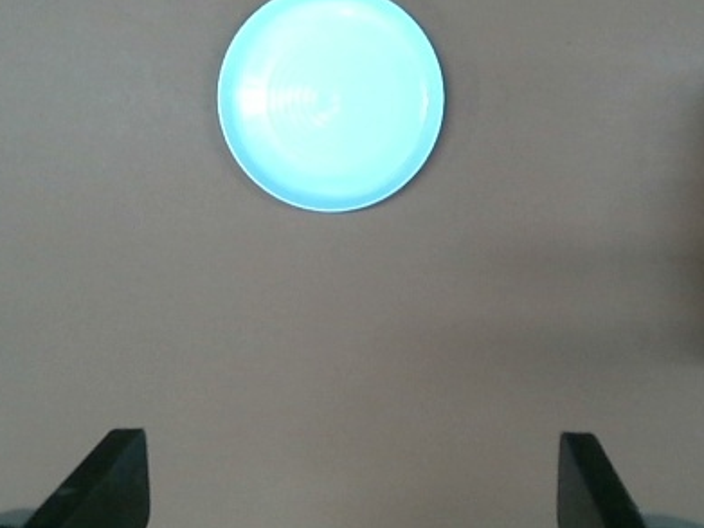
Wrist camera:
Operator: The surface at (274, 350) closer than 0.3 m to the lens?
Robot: no
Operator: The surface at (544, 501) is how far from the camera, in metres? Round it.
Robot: 0.63 m
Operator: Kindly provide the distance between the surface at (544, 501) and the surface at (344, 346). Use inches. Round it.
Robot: 9 in
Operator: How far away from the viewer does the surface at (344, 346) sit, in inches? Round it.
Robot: 24 in
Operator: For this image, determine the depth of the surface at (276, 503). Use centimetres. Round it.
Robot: 64 cm
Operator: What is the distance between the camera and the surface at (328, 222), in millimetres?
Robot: 600 mm
